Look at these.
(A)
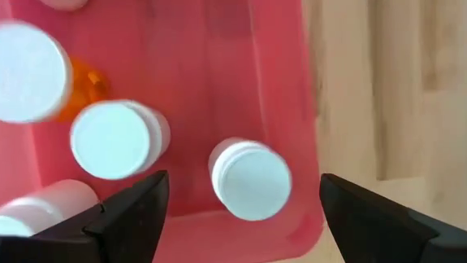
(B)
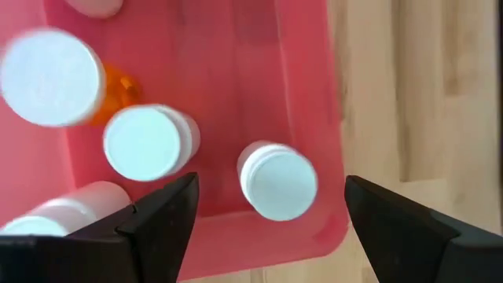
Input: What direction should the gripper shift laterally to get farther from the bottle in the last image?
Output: right
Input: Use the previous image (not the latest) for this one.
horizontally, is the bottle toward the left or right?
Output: left
